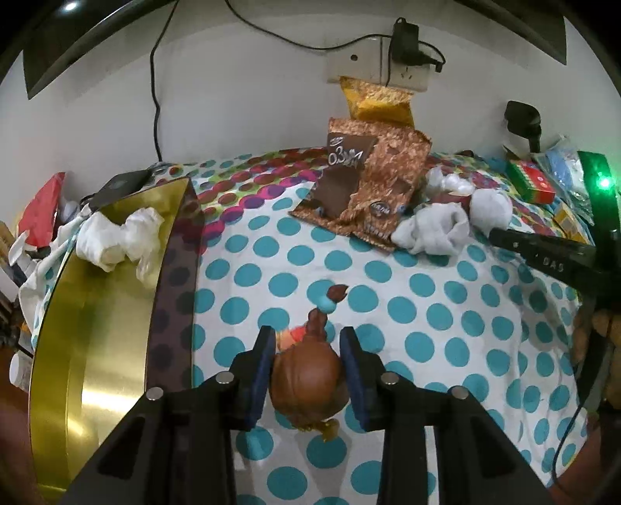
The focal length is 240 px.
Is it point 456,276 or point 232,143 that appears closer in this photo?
point 456,276

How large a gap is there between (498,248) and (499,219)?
0.151 ft

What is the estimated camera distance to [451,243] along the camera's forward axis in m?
0.180

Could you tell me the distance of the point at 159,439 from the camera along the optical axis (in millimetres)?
45

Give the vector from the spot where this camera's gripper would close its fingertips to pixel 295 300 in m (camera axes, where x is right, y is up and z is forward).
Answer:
(-0.008, 0.009, 0.057)

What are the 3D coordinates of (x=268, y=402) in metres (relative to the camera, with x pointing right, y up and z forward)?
(-0.025, -0.088, 0.138)

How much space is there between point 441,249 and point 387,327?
0.278 ft

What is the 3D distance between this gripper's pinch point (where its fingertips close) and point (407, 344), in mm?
82

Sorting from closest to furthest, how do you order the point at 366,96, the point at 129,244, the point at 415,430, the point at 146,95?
the point at 415,430 → the point at 129,244 → the point at 366,96 → the point at 146,95

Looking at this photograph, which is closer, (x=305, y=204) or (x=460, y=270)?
(x=460, y=270)

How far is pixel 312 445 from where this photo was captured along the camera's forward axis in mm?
118

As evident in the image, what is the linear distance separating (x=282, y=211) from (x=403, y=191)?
5.12 inches

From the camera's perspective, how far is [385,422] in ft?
0.199

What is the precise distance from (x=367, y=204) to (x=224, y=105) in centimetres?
29.1

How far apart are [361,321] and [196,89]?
403mm

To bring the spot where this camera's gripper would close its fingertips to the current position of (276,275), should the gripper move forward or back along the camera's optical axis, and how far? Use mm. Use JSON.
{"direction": "forward", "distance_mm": 73}

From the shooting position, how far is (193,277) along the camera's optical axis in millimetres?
196

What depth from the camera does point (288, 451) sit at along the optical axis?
11.6 centimetres

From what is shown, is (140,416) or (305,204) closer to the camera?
(140,416)

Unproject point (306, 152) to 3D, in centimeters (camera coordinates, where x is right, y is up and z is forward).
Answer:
(-0.1, 18.8, 35.7)

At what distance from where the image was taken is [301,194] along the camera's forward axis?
10.86 inches

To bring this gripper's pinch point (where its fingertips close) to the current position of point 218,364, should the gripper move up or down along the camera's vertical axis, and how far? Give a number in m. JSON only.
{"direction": "down", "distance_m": 0.035}

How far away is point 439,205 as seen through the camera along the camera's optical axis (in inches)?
7.14

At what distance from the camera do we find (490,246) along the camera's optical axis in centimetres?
21.1

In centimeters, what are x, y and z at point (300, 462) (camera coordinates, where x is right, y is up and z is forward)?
(-0.3, -12.0, 11.1)

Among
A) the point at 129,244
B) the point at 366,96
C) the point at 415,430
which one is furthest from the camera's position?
the point at 366,96

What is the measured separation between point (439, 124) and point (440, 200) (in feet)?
0.802
